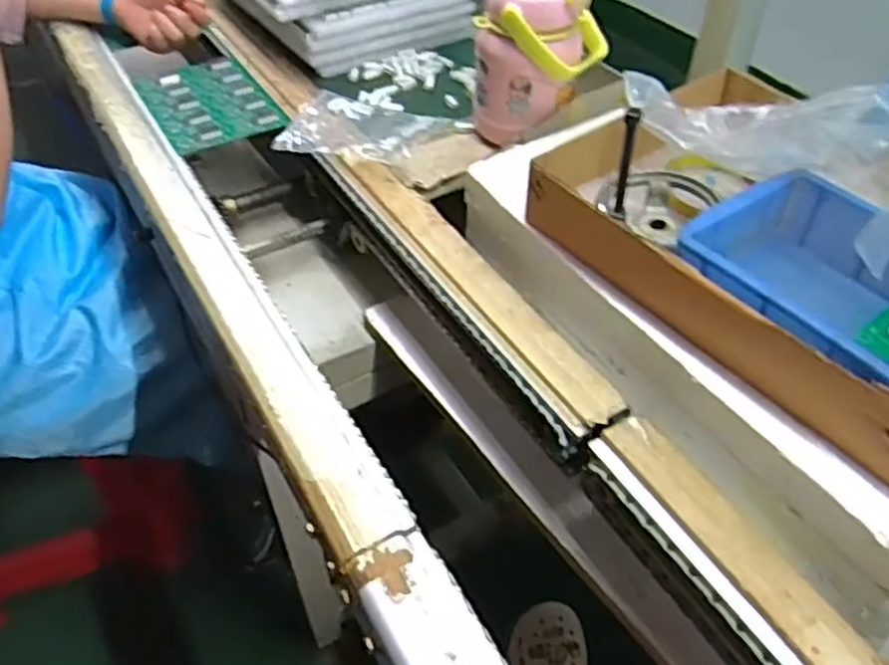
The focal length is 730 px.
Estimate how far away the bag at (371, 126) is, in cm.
75.7
